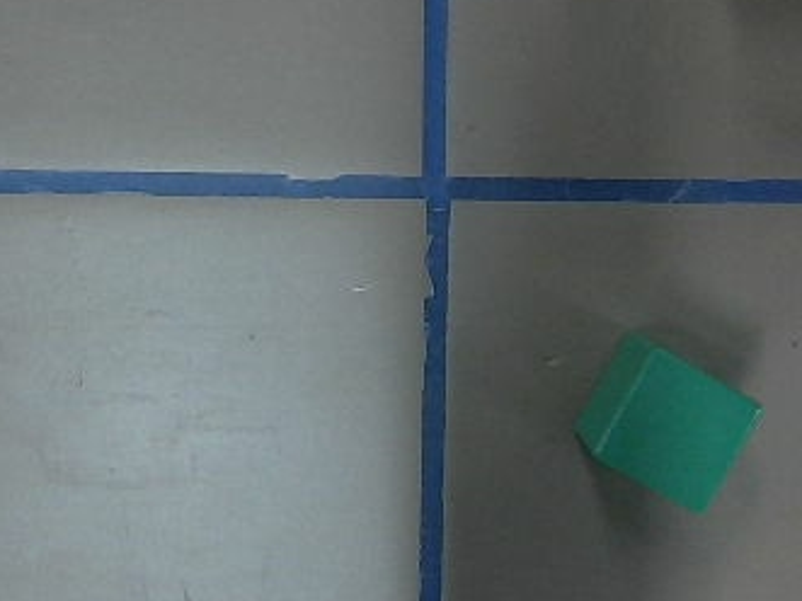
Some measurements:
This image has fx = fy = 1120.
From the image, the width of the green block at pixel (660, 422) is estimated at 60 mm.
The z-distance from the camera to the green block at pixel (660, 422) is 429 mm.
